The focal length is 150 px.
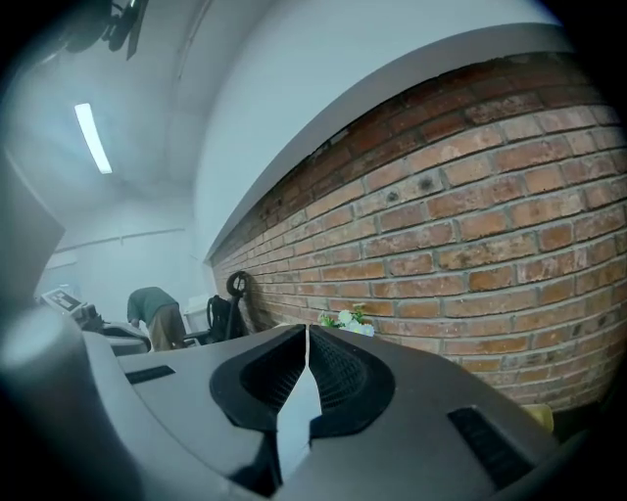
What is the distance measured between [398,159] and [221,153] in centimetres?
103.9

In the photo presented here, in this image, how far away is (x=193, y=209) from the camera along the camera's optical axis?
7.909 feet

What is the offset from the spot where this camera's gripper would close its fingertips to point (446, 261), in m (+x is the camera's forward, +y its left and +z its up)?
(0.163, -0.312, 0.027)

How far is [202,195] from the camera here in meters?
1.463

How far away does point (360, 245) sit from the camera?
421 mm

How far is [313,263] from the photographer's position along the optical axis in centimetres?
56.5

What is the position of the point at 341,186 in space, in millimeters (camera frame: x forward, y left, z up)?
(434, -90, 198)

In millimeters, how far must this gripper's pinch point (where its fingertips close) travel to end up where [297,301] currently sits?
607

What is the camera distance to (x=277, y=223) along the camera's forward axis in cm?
69.7

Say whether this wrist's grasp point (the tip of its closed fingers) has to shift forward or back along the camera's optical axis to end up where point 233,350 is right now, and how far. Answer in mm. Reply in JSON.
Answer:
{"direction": "back", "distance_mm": 40}

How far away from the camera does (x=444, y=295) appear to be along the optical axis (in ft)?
0.905

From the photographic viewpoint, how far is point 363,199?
0.391 metres

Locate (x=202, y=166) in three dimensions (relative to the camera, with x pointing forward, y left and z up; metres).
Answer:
(1.374, 1.297, 0.986)

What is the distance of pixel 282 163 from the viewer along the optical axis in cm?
45.6

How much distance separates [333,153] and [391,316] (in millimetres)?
533

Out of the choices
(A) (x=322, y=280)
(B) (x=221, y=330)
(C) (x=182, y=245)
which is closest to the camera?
(A) (x=322, y=280)

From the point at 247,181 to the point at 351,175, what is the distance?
42.2cm

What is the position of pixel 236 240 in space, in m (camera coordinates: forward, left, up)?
(1.153, 0.629, 0.083)

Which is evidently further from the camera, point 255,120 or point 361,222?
point 255,120

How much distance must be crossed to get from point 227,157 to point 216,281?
2208 mm

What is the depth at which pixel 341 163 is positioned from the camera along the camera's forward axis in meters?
0.417

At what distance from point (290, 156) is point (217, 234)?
941 mm

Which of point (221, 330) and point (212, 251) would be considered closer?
point (221, 330)

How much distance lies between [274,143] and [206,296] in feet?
7.628

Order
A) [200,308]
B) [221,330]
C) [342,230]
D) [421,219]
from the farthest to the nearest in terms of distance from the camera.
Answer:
[200,308] → [221,330] → [342,230] → [421,219]

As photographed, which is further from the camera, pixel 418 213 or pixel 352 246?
pixel 352 246

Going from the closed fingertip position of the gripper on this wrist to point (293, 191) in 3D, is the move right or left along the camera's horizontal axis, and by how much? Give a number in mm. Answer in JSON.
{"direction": "left", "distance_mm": 71}
